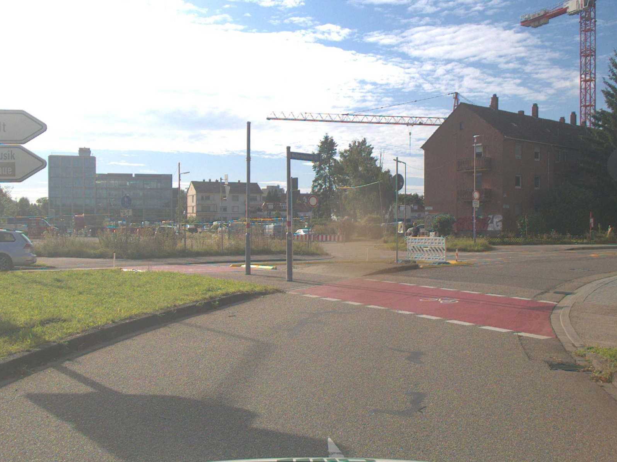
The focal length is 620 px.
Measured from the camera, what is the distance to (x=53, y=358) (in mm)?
6965

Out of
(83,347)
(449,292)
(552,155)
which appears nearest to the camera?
(83,347)

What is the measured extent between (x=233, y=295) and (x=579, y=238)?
41997 mm

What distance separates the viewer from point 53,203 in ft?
29.8

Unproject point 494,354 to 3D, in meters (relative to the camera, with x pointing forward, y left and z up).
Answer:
(7.76, -2.29, -1.46)

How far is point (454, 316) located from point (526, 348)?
9.09 ft

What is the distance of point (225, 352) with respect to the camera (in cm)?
757

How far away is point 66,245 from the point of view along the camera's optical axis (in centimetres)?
3086

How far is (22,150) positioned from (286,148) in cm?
938

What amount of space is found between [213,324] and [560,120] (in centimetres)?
7672

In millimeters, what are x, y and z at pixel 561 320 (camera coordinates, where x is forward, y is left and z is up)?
(10707, -4306, -1454)

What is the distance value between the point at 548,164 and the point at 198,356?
207ft

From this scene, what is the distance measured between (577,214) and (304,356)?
56170mm

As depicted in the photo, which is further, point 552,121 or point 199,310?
point 552,121

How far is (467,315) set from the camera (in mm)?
11054

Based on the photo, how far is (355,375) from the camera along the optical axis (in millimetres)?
6524

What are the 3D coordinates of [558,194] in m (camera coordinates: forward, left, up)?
(58.89, -23.37, 3.26)

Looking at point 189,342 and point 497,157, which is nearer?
point 189,342

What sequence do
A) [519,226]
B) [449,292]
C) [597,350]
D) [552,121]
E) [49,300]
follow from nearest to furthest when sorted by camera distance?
[597,350] → [49,300] → [449,292] → [519,226] → [552,121]

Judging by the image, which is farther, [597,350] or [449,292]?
[449,292]

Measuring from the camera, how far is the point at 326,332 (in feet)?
29.8

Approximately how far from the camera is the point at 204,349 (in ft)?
25.2

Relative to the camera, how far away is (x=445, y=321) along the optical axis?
10.3 meters
